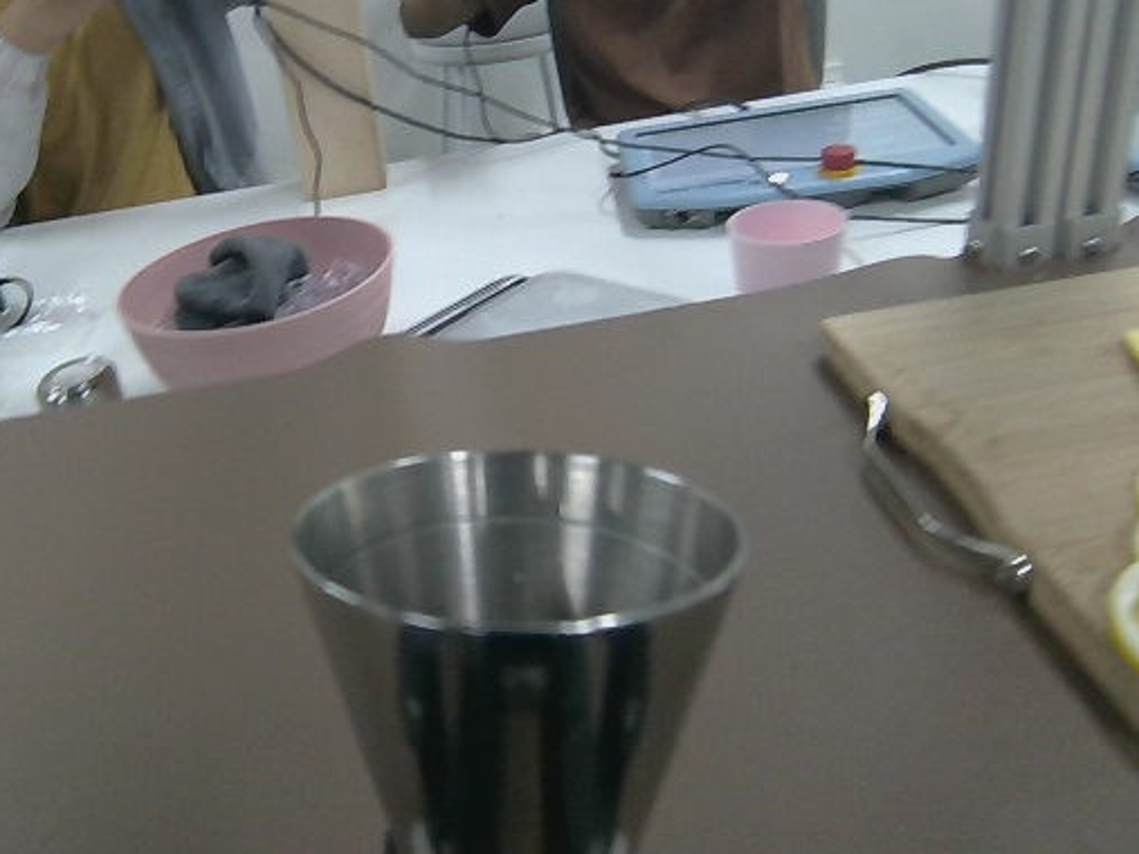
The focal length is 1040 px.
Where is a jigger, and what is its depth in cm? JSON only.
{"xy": [520, 641], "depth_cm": 15.1}
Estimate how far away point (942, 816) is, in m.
0.281
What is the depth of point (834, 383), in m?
0.477
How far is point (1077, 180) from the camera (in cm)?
51.3
